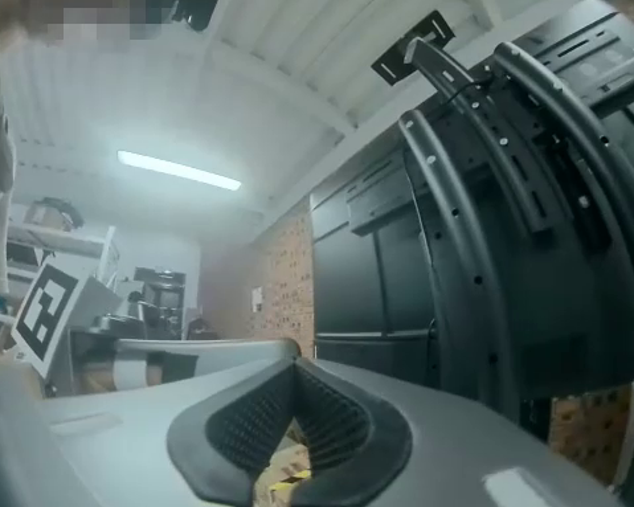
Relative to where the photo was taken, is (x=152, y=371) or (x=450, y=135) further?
(x=450, y=135)

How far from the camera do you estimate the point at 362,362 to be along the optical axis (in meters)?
0.433

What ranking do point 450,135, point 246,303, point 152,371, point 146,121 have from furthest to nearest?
point 246,303
point 146,121
point 450,135
point 152,371

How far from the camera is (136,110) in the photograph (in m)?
1.125

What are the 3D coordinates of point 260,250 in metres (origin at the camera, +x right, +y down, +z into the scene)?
(-0.749, -0.038, 2.577)

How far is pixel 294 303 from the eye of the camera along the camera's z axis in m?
1.836

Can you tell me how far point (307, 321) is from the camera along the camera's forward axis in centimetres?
166.9

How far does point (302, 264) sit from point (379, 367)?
1502 millimetres

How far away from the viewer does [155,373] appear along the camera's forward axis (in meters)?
0.077

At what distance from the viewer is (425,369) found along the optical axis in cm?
31.9

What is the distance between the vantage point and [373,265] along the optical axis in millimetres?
479

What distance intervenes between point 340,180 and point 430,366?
0.571 meters

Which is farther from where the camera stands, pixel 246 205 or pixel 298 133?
pixel 246 205

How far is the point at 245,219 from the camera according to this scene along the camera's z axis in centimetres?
285.5

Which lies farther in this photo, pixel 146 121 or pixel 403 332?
pixel 146 121

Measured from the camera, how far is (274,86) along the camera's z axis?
1187 millimetres

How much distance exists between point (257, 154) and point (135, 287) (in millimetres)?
2601

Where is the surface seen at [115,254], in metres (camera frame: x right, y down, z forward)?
(-2.024, -0.010, 1.469)

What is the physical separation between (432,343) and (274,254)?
2072 mm

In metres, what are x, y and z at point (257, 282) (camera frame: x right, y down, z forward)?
(-0.757, 0.371, 2.464)

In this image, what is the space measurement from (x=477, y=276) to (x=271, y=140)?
2031 mm

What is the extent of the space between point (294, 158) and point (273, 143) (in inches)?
11.28

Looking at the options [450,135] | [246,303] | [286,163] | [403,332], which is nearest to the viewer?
[450,135]
